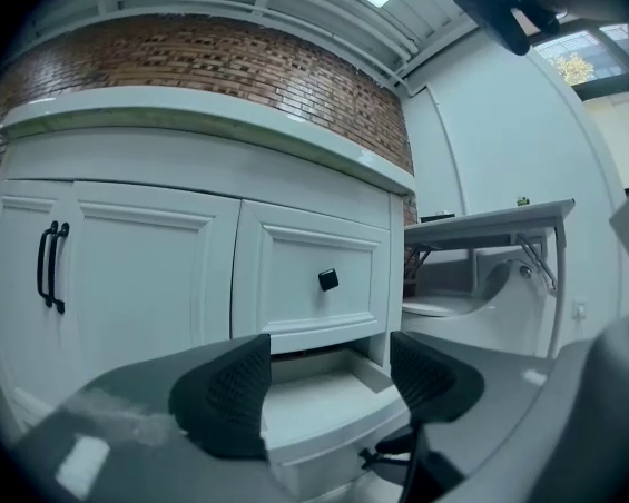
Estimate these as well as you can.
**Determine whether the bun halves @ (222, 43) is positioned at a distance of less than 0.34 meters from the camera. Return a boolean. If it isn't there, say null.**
null

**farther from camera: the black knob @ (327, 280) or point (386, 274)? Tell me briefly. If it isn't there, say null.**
Point (386, 274), by depth.

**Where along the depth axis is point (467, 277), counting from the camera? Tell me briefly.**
Close to 0.770 meters.

